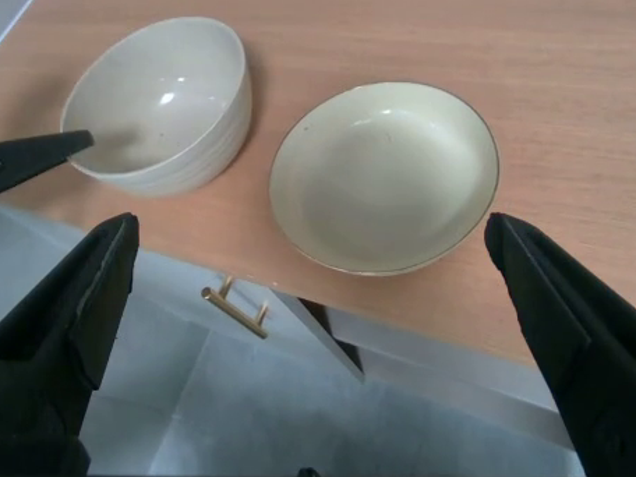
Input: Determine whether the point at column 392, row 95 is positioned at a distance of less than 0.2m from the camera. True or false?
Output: False.
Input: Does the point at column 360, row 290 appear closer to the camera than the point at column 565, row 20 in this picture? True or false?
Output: True.
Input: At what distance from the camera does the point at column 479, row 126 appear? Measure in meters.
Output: 0.279m.
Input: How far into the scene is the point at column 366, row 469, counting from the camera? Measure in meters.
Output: 0.907m.
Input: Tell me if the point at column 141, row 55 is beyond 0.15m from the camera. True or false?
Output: True.
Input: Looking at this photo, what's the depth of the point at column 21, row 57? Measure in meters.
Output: 0.468m.
